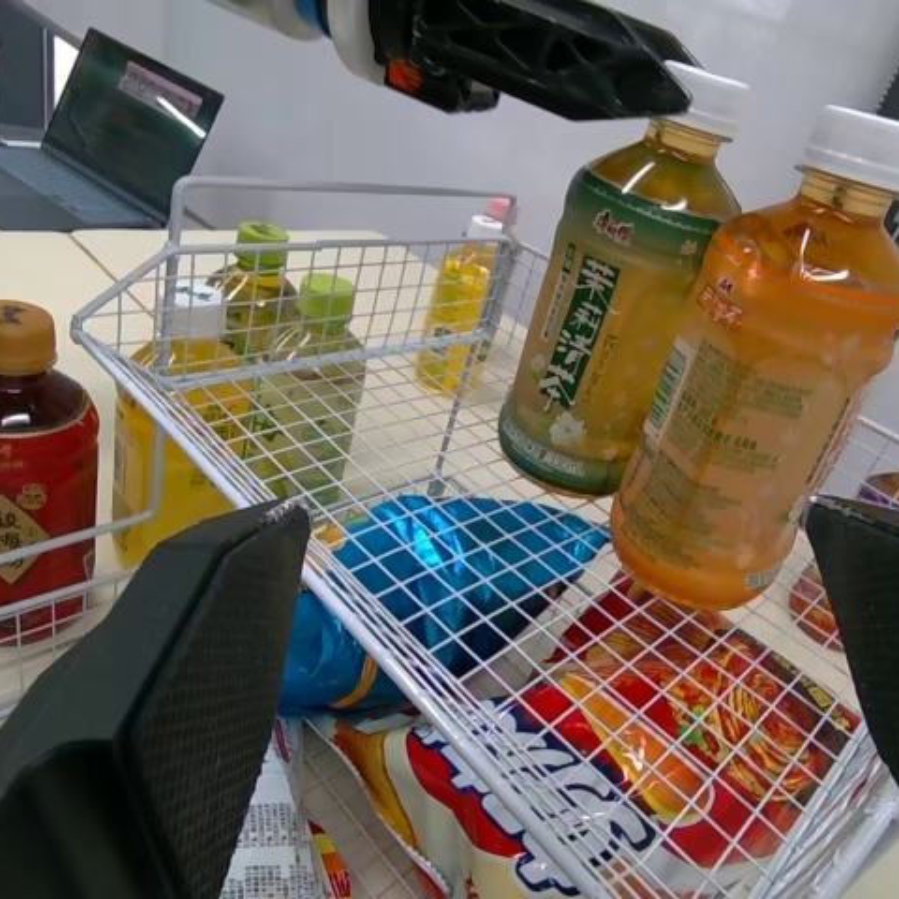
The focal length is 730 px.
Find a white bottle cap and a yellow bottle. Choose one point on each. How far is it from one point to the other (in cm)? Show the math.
White bottle cap: at (853, 145), depth: about 19.9 cm
Yellow bottle: at (804, 304), depth: about 19.5 cm
Difference in the image plane: about 4.8 cm
Depth difference = 19.9 - 19.5 = 0.4 cm
Straight-line distance = sqrt(difference in the image plane^2 + depth difference^2) = sqrt(4.8^2 + 0.4^2) = 4.8 cm
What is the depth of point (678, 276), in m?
0.240
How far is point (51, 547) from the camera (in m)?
0.291
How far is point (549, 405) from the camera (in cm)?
27.6
